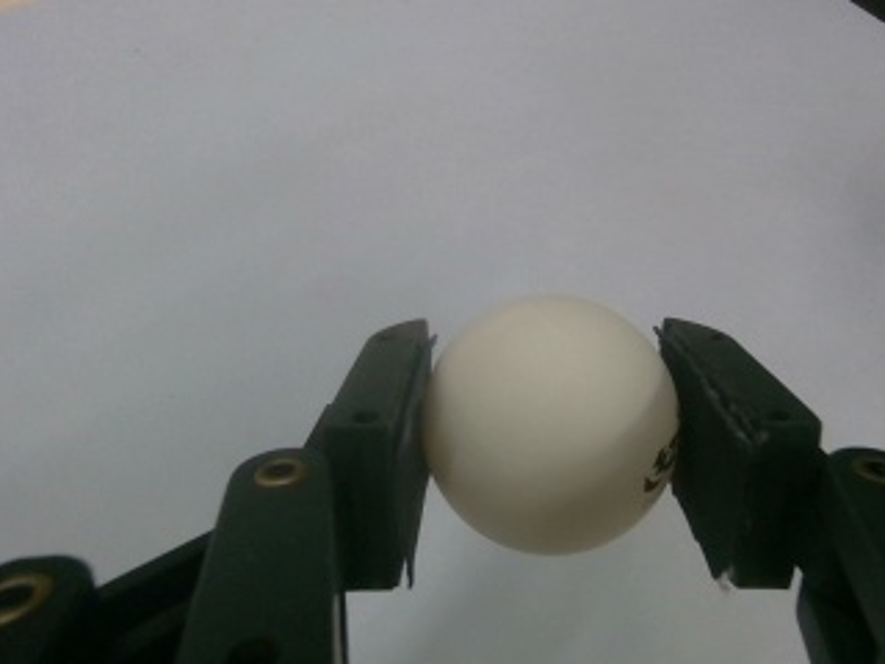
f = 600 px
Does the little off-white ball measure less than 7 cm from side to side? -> Yes.
